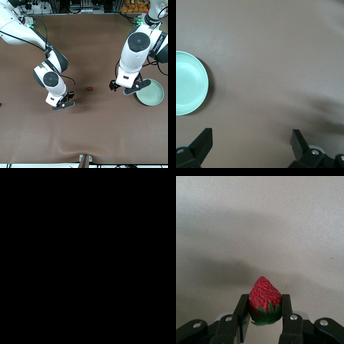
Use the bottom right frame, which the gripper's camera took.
Query: Give me the width of the small red strawberry located at x=263, y=294, please. (in cm)
Result: Roughly 2.7 centimeters.
Query: How long is the small red strawberry located at x=263, y=294 at its longest point, in cm?
Result: Roughly 3.9 centimeters.
Query: What is the distance between the camera and the small red strawberry located at x=263, y=294, in cm?
Result: Roughly 14.3 centimeters.
